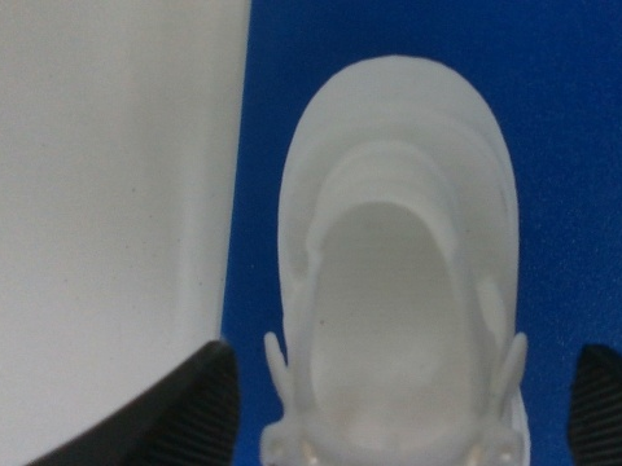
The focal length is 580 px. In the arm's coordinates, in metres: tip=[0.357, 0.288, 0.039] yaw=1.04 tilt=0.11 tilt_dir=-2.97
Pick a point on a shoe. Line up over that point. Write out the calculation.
Shoe: at (395, 259)
Where the gripper would land: (398, 354)
Error right in the image ≈ -0.001 m
Error up in the image ≈ 0.024 m
Image right, in the arm's axes = (cos(yaw), sin(yaw)) = (cos(1.04), sin(1.04)) = (0.506, 0.862)
Image up, in the arm's axes = (-sin(yaw), cos(yaw)) = (-0.862, 0.506)
Move = error right × image right + error up × image up = -0.001 × (0.506, 0.862) + 0.024 × (-0.862, 0.506) = (-0.021, 0.011) m
New position = tip + move = (0.357, 0.288) + (-0.021, 0.011) = (0.336, 0.299) m
Distance to move = √((-0.021)² + 0.011²) = 0.024 m
Already lined up (within 0.02 m)? 0.024 ≥ 0.02, so no
